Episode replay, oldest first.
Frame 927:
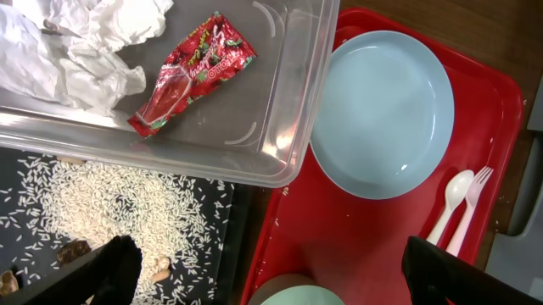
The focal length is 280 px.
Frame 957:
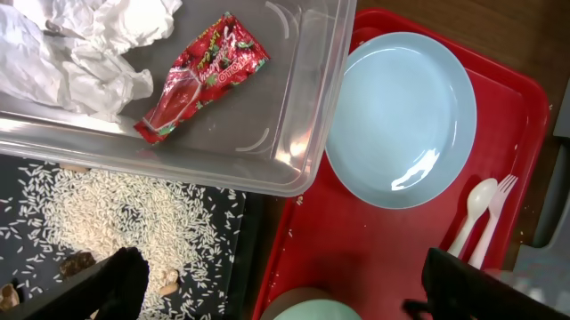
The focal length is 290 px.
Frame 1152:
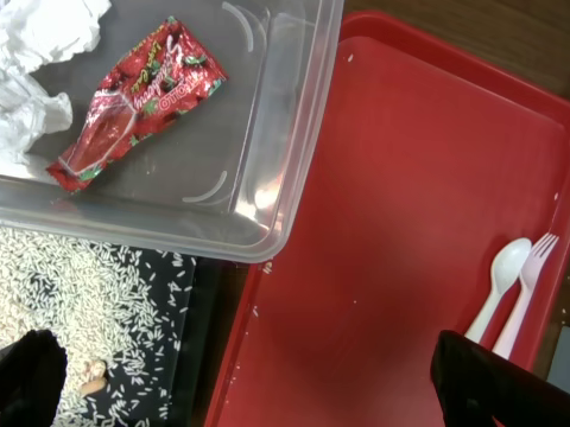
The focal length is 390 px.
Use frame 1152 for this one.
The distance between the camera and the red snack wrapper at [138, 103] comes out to 252 millimetres.
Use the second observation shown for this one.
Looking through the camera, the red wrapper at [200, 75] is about 259 millimetres away.
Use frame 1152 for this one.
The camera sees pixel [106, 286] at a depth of 269 millimetres.
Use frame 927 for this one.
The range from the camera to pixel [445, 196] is 356 millimetres.
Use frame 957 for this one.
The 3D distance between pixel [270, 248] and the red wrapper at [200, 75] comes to 186 millimetres.
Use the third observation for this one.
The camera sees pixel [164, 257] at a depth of 281 millimetres.
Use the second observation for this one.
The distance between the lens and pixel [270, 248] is 306 millimetres.
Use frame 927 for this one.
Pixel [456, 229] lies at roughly 367 millimetres from the camera.
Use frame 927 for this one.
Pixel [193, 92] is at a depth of 260 millimetres.
